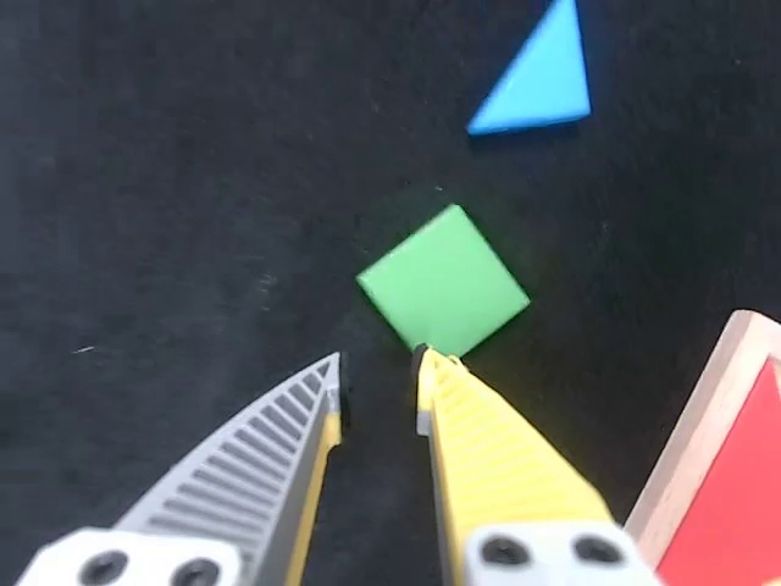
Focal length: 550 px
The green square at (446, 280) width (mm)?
That'd be about 35 mm.

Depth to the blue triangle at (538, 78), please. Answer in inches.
The depth is 6.1 in.

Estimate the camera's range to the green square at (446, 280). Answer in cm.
The green square at (446, 280) sits about 15.3 cm away.

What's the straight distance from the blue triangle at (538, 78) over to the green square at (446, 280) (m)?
Approximately 0.062 m.

